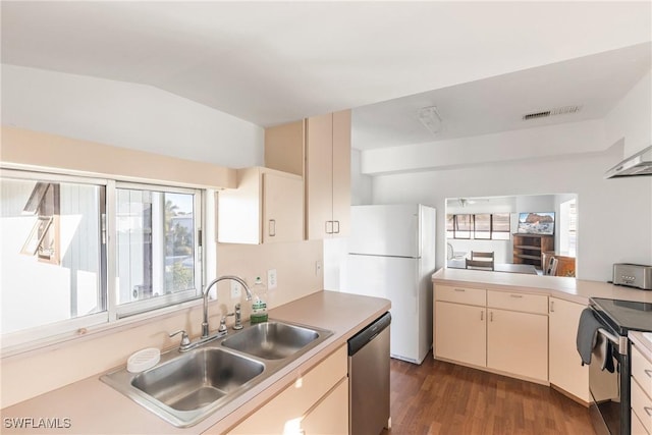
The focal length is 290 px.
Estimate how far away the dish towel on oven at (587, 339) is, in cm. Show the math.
Edge pixels: (592, 309), (582, 365)
Real size ≈ 37.6 cm
Apparent size = √((592 - 582)² + (365 - 309)²) = 57 px
Distance = focal length · real size / apparent size = 290 · 37.6 / 57 = 191.3 cm
